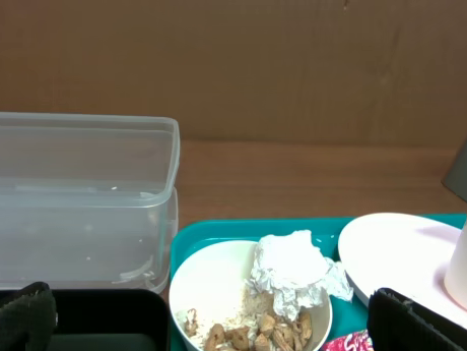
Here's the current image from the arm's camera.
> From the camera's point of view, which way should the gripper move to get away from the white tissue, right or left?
left
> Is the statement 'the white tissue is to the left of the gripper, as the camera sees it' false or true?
false
